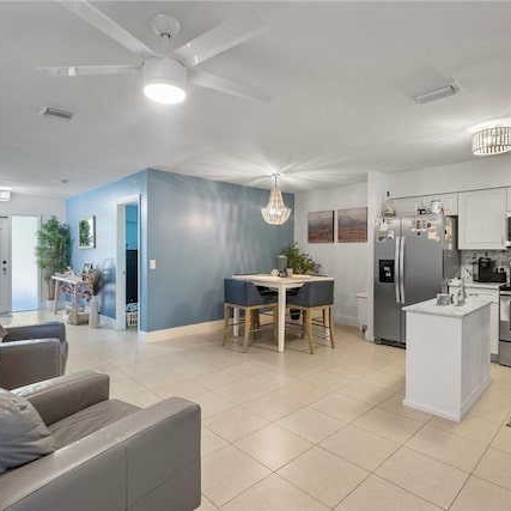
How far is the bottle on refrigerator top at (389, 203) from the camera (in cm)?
488.7
